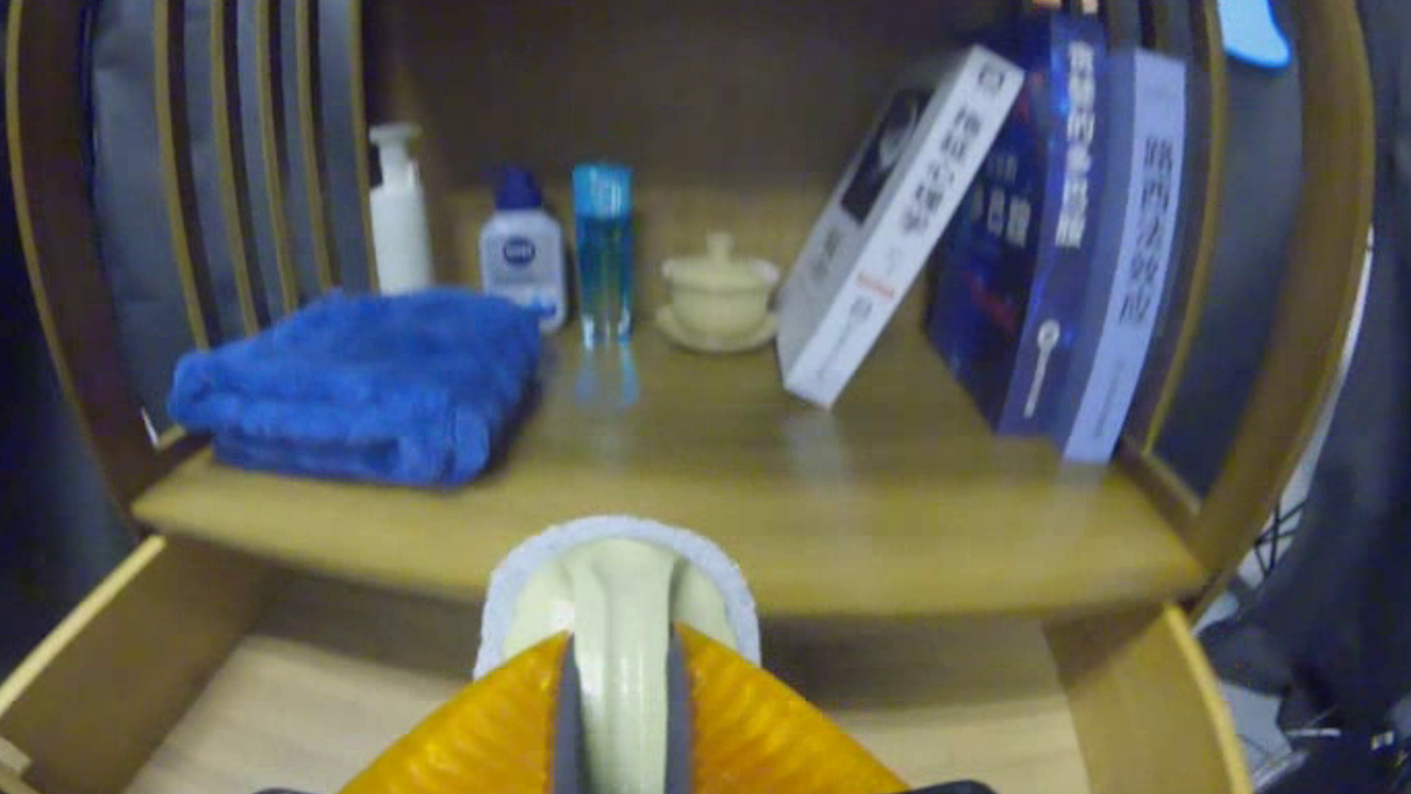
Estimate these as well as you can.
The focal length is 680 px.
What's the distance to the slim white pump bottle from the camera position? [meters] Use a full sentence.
From the viewpoint of this photo, the slim white pump bottle is 0.467 m away.
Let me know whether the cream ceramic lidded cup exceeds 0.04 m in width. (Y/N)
Y
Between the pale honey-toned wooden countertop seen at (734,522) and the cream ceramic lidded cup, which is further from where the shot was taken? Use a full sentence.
Between the cream ceramic lidded cup and the pale honey-toned wooden countertop, the greater distance from the camera belongs to the cream ceramic lidded cup.
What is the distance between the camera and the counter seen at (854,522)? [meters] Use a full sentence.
From the viewpoint of this photo, the counter is 0.286 m away.
